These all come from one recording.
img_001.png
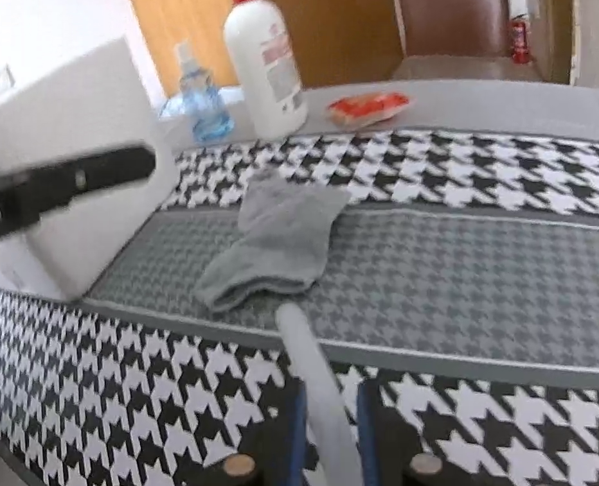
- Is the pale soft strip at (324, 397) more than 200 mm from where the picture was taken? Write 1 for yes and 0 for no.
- 0
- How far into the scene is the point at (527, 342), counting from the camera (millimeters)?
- 149 mm.
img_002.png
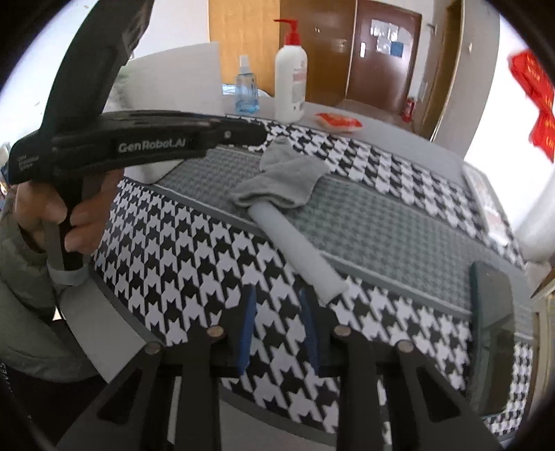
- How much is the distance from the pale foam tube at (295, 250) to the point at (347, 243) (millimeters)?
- 50 mm.
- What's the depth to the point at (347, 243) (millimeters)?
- 180 mm.
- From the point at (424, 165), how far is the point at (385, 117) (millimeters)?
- 3120 mm.
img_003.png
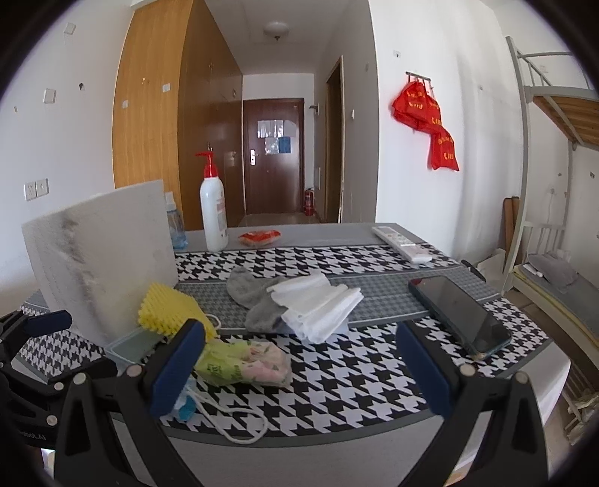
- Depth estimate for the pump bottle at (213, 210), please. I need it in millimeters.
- 408 mm.
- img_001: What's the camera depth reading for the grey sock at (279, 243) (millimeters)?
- 235 mm.
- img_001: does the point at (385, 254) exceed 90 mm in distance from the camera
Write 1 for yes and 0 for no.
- 1
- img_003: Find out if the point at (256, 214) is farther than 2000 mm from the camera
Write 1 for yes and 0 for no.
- 1
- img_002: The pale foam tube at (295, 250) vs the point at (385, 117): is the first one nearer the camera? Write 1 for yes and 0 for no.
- 1
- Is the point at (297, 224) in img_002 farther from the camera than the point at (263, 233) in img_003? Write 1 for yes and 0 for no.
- 0
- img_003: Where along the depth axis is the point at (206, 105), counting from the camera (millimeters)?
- 1616 mm.
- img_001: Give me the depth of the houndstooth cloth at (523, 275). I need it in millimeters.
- 179 mm.
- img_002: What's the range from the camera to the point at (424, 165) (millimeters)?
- 281 mm.
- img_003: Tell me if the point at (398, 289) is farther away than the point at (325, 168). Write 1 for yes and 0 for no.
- 0
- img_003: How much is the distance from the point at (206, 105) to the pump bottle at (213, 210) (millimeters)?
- 1872 mm.
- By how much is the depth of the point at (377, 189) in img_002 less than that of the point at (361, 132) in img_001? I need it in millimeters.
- 129 mm.
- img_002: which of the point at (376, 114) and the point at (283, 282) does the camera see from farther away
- The point at (376, 114).
